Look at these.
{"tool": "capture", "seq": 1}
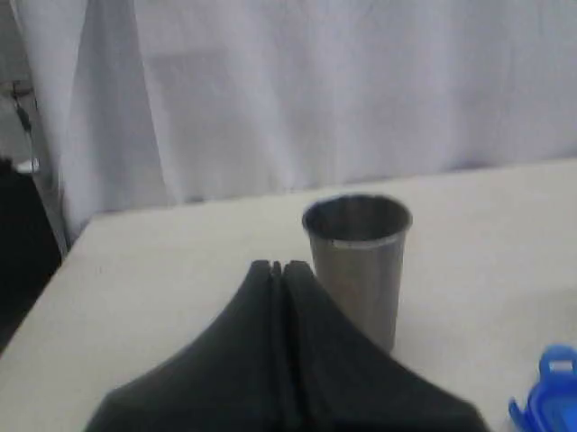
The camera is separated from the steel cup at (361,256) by 0.34 m.
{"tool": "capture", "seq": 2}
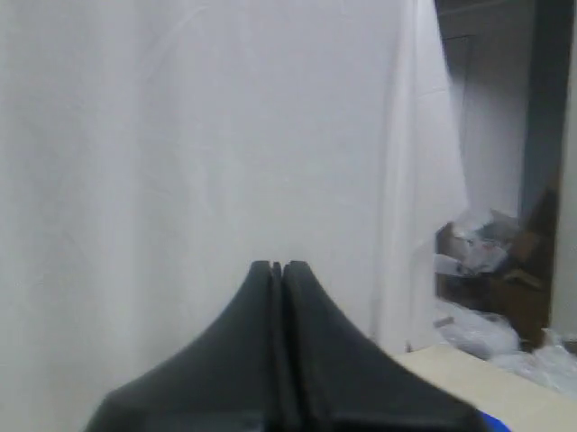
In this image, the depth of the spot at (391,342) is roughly 1.00 m.
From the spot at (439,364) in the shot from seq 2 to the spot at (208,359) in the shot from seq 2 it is 1.06 m.
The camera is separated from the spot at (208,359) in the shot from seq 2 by 0.07 m.
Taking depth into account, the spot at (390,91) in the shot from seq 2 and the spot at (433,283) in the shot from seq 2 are 0.47 m apart.
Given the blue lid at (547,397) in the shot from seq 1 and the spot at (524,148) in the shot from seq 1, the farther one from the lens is the spot at (524,148) in the shot from seq 1.
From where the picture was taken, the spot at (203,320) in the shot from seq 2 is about 0.71 m away.
